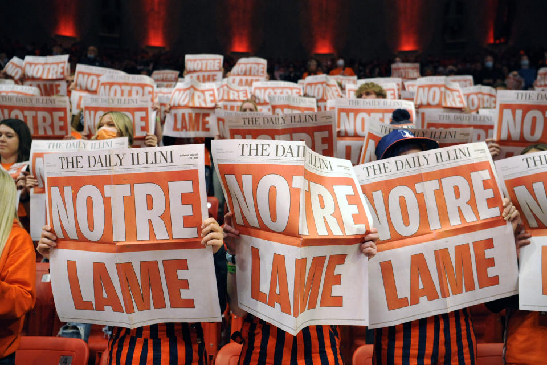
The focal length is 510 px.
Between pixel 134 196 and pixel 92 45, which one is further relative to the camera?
pixel 92 45

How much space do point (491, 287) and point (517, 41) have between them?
2236 cm

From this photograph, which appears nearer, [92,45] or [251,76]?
[251,76]

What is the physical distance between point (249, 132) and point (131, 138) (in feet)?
4.06

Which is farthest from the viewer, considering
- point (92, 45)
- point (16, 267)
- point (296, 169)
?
point (92, 45)

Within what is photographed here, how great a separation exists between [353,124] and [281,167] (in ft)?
8.43

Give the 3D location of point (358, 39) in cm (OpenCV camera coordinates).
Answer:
(381, -645, 2289)

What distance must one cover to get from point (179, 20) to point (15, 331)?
21596mm

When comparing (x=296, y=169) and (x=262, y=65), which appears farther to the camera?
(x=262, y=65)

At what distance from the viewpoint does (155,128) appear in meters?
5.62

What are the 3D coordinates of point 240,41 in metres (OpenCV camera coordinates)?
(-1.46, -6.24, 22.58)

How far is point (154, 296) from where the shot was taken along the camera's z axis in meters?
1.95

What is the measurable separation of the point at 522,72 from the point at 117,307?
514 inches

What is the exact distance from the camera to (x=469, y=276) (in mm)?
2037

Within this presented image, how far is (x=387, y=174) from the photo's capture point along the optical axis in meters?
2.04

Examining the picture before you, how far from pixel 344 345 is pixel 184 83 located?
3482 millimetres

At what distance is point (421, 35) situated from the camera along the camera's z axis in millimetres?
22734

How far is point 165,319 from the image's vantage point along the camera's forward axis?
1.94 metres

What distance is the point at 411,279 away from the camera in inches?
79.2

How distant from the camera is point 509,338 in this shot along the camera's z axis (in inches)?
83.4

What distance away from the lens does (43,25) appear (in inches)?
800

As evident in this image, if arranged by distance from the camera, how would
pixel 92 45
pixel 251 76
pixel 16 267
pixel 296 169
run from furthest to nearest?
pixel 92 45 → pixel 251 76 → pixel 16 267 → pixel 296 169

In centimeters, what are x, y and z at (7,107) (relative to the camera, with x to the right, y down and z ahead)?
(-248, -70, 473)
